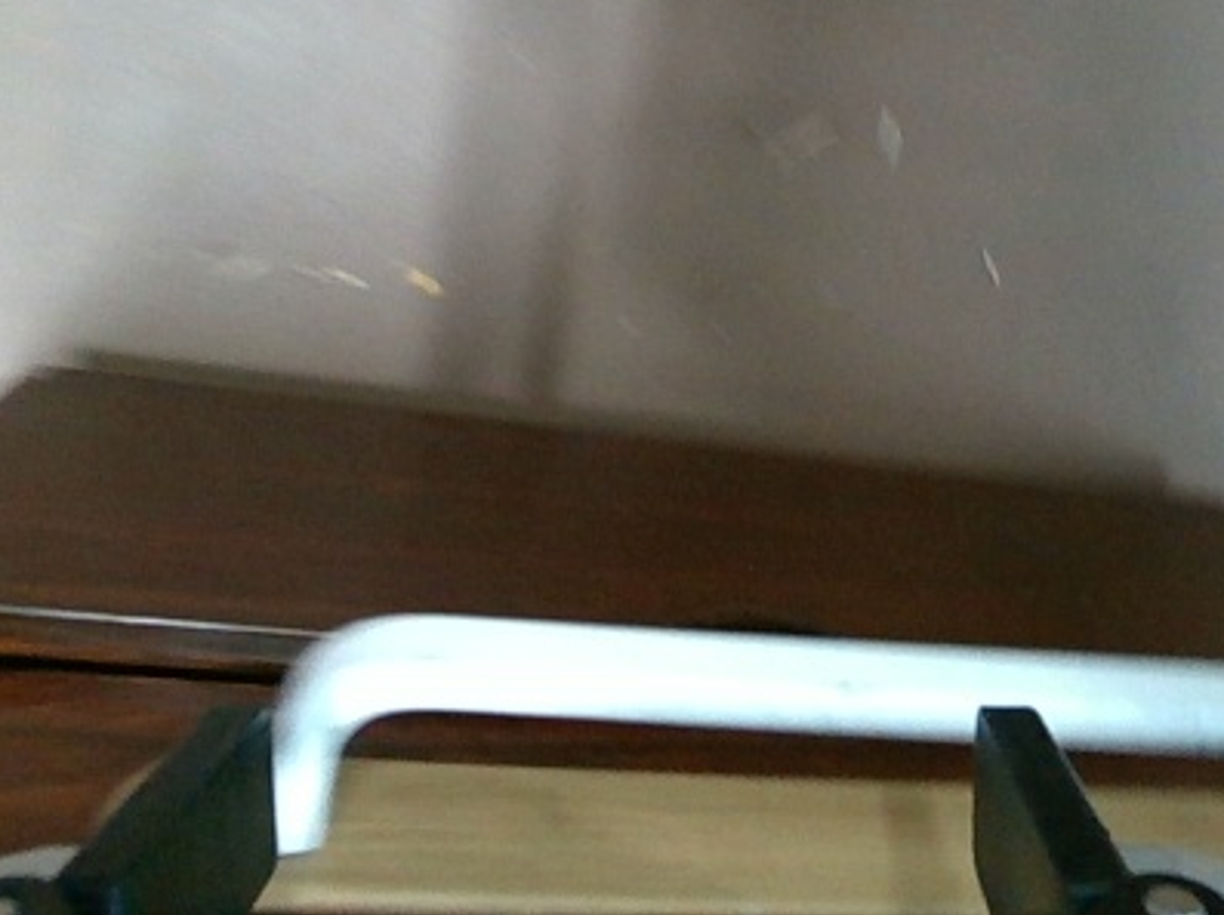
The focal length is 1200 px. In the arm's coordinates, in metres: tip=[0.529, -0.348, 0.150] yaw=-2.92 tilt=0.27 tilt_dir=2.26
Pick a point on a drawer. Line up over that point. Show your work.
Drawer: at (630, 599)
Spot straight below the gripper: (622, 714)
Gap right in the image ≈ 0.005 m
Gap up in the image ≈ -0.024 m, ignoring height (the point only appears above the landing spot because of the viewpoint)
Image right, in the arm's axes = (cos(yaw), sin(yaw)) = (cos(-2.92), sin(-2.92)) = (-0.976, -0.220)
Image up, in the arm's axes = (-sin(yaw), cos(yaw)) = (0.220, -0.976)
Move = gap right × image right + gap up × image up = 0.005 × (-0.976, -0.220) + (-0.024) × (0.220, -0.976) = (-0.010, 0.022) m
Goal = tip + move = (0.529, -0.348) + (-0.010, 0.022) = (0.519, -0.326) m
Distance to move = √((-0.010)² + 0.022²) = 0.024 m
Already lined up (within 0.02 m)? 0.024 ≥ 0.02, so no
